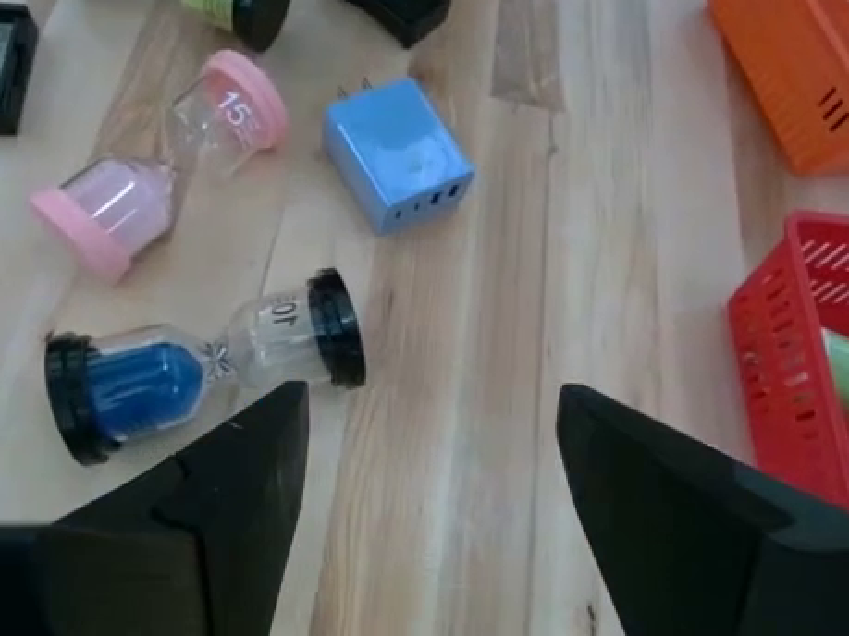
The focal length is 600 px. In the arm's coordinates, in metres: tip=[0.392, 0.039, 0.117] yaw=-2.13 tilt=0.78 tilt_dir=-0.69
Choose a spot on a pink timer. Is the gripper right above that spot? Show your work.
Pink timer: at (108, 209)
Spot straight below the gripper: (363, 489)
Offset right in the image ≈ -0.099 m
Offset up in the image ≈ 0.092 m
Image right, in the arm's axes = (cos(yaw), sin(yaw)) = (cos(-2.13), sin(-2.13)) = (-0.531, -0.848)
Image up, in the arm's axes = (-sin(yaw), cos(yaw)) = (0.848, -0.531)
Move = offset right * image right + offset up * image up = -0.099 * (-0.531, -0.848) + 0.092 * (0.848, -0.531) = (0.131, 0.035) m
Goal = tip + move = (0.392, 0.039) + (0.131, 0.035) = (0.523, 0.074) m
Length of the move = sqrt(0.131^2 + 0.035^2) = 0.136 m
Lined up (within 0.02 m)? 0.136 >= 0.02, so no
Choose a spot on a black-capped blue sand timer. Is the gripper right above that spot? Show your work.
Black-capped blue sand timer: at (128, 379)
Spot straight below the gripper: (363, 489)
Offset right in the image ≈ -0.082 m
Offset up in the image ≈ 0.029 m
Image right, in the arm's axes = (cos(yaw), sin(yaw)) = (cos(-2.13), sin(-2.13)) = (-0.531, -0.848)
Image up, in the arm's axes = (-sin(yaw), cos(yaw)) = (0.848, -0.531)
Move = offset right * image right + offset up * image up = -0.082 * (-0.531, -0.848) + 0.029 * (0.848, -0.531) = (0.068, 0.054) m
Goal = tip + move = (0.392, 0.039) + (0.068, 0.054) = (0.460, 0.093) m
Length of the move = sqrt(0.068^2 + 0.054^2) = 0.087 m
Lined up (within 0.02 m)? 0.087 >= 0.02, so no
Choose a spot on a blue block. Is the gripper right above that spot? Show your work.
Blue block: at (391, 146)
Spot straight below the gripper: (363, 489)
Offset right in the image ≈ 0.007 m
Offset up in the image ≈ 0.136 m
Image right, in the arm's axes = (cos(yaw), sin(yaw)) = (cos(-2.13), sin(-2.13)) = (-0.531, -0.848)
Image up, in the arm's axes = (-sin(yaw), cos(yaw)) = (0.848, -0.531)
Move = offset right * image right + offset up * image up = 0.007 * (-0.531, -0.848) + 0.136 * (0.848, -0.531) = (0.112, -0.078) m
Goal = tip + move = (0.392, 0.039) + (0.112, -0.078) = (0.504, -0.039) m
Length of the move = sqrt(0.112^2 + (-0.078)^2) = 0.136 m
Lined up (within 0.02 m)? 0.136 >= 0.02, so no
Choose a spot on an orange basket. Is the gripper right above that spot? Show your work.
Orange basket: at (814, 24)
Spot straight below the gripper: (363, 489)
Offset right in the image ≈ 0.201 m
Offset up in the image ≈ 0.204 m
Image right, in the arm's axes = (cos(yaw), sin(yaw)) = (cos(-2.13), sin(-2.13)) = (-0.531, -0.848)
Image up, in the arm's axes = (-sin(yaw), cos(yaw)) = (0.848, -0.531)
Move = offset right * image right + offset up * image up = 0.201 * (-0.531, -0.848) + 0.204 * (0.848, -0.531) = (0.066, -0.279) m
Goal = tip + move = (0.392, 0.039) + (0.066, -0.279) = (0.458, -0.240) m
Length of the move = sqrt(0.066^2 + (-0.279)^2) = 0.287 m
Lined up (within 0.02 m)? 0.287 >= 0.02, so no
